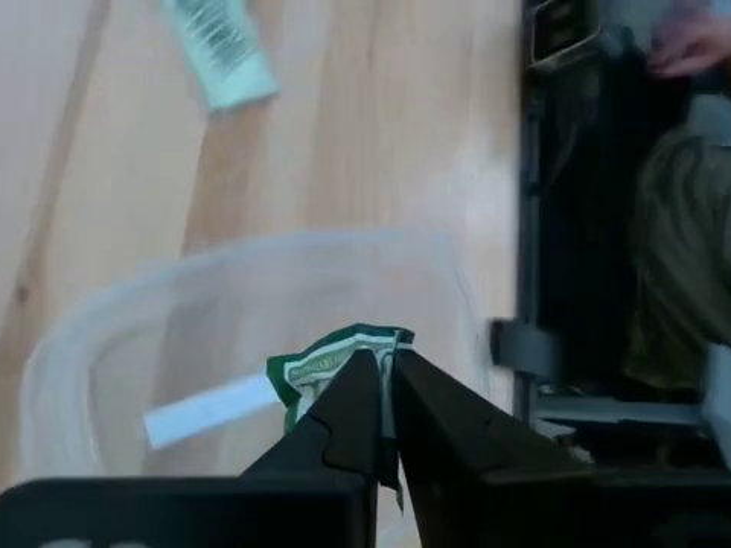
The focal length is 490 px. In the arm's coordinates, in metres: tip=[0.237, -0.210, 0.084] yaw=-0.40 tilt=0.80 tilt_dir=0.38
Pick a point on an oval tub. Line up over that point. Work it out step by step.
Oval tub: at (87, 358)
Where the gripper would land: (217, 368)
Gap right in the image ≈ -0.044 m
Gap up in the image ≈ 0.003 m
Image right, in the arm's axes = (cos(yaw), sin(yaw)) = (cos(-0.40), sin(-0.40)) = (0.921, -0.389)
Image up, in the arm's axes = (-sin(yaw), cos(yaw)) = (0.389, 0.921)
Move = gap right * image right + gap up * image up = -0.044 * (0.921, -0.389) + 0.003 * (0.389, 0.921) = (-0.039, 0.020) m
Goal = tip + move = (0.237, -0.210) + (-0.039, 0.020) = (0.198, -0.190) m
Length of the move = sqrt((-0.039)^2 + 0.020^2) = 0.044 m
Lined up before the move (within 0.02 m)? 0.044 >= 0.02, so no
